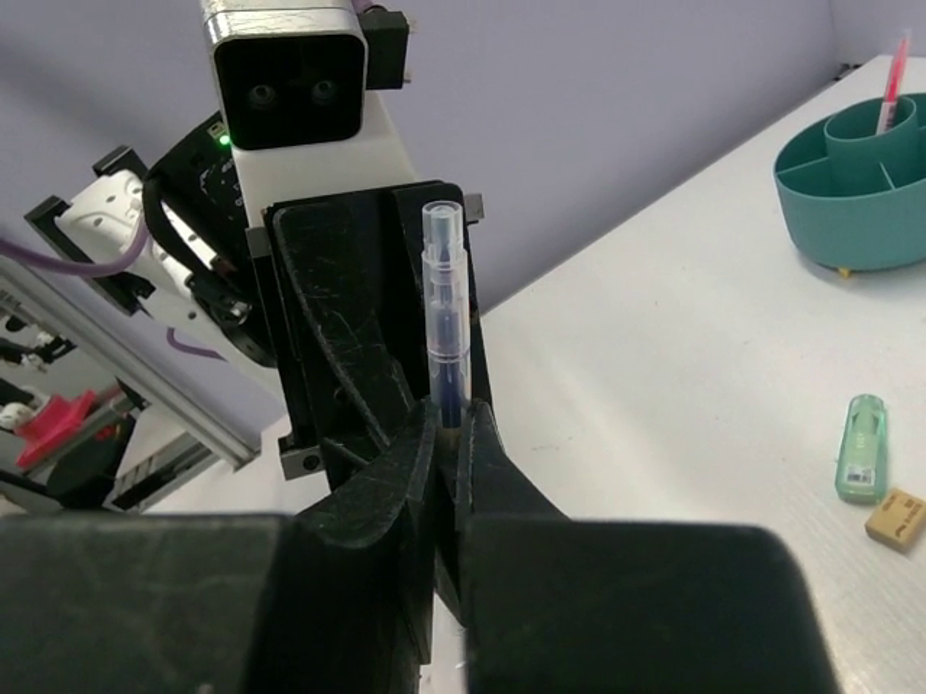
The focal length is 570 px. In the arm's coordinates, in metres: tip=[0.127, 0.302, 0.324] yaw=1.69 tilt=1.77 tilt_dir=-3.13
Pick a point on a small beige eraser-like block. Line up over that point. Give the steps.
Small beige eraser-like block: at (894, 524)
Where the gripper would land: below the image
Offset right in the image ≈ 0.133 m
Offset up in the image ≈ 0.104 m
Image right, in the arm's axes = (cos(yaw), sin(yaw)) = (cos(1.69), sin(1.69)) = (-0.119, 0.993)
Image up, in the arm's axes = (-sin(yaw), cos(yaw)) = (-0.993, -0.119)
Move = offset right × image right + offset up × image up = 0.133 × (-0.119, 0.993) + 0.104 × (-0.993, -0.119) = (-0.119, 0.120) m
Goal = tip + move = (0.127, 0.302) + (-0.119, 0.120) = (0.008, 0.422) m
Length of the move = √((-0.119)² + 0.120²) = 0.169 m
Lined up already (within 0.02 m)? 0.169 ≥ 0.02, so no
